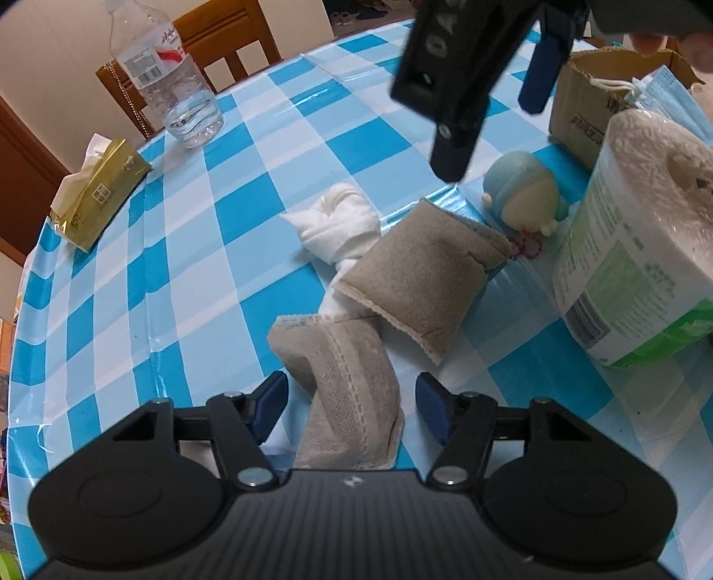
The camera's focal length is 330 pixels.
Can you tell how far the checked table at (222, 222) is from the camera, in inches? 10 in.
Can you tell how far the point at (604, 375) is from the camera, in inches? 5 in.
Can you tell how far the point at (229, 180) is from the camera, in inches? 11 in.
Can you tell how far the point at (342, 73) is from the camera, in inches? 12 in.
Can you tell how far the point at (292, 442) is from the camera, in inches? 6 in.
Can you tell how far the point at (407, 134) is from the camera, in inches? 10 in.
